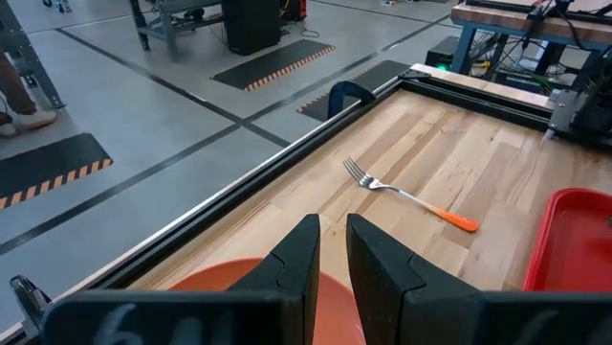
Along the gripper's pointing direction, the tray @ column 570, row 264 lies ahead of the fingertips by 211mm.
Aligning the TCP with the tray @ column 570, row 264 requires a shift to the right.
The off-center distance of the fork @ column 368, row 181 from the gripper centerline is 81mm to the right.
